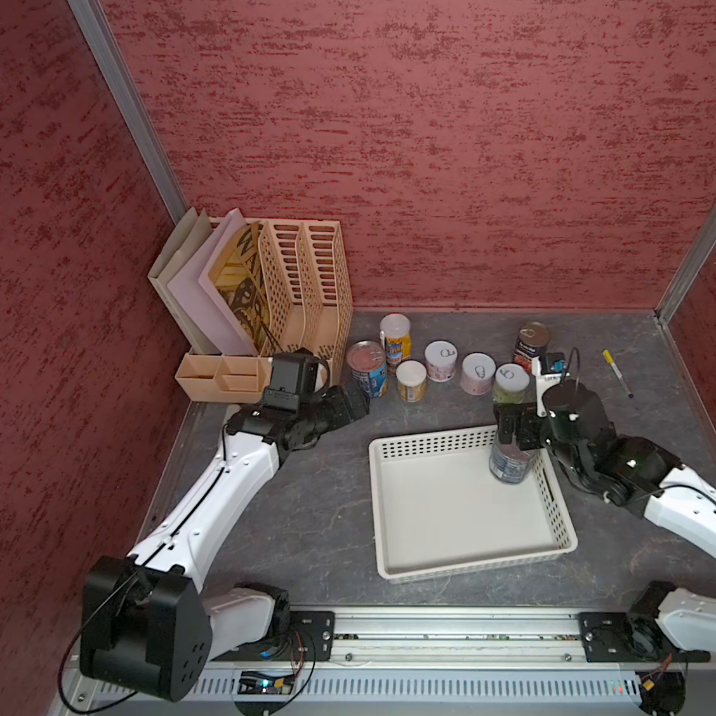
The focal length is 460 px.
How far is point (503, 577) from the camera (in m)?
0.814
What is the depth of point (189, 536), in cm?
44.4
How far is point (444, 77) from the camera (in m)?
0.815
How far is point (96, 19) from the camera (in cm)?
73.8
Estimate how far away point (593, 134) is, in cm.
89.9
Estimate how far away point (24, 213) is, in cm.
63.9
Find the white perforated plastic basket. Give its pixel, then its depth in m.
(440, 508), 0.901 m
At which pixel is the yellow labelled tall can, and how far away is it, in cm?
(395, 328), 101.3 cm
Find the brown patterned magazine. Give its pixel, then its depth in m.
(237, 275), 0.984 m
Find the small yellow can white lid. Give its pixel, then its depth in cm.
(411, 375), 101.3 cm
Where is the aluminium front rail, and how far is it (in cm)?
(358, 637), 76.8 cm
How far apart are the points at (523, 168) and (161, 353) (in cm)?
85.8
